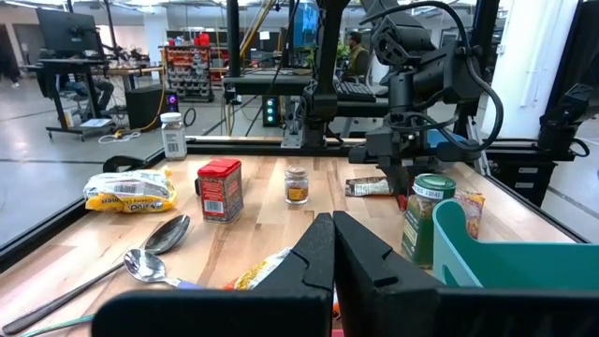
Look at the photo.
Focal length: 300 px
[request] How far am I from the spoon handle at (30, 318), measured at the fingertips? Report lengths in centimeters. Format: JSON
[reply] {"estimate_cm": 34.5}
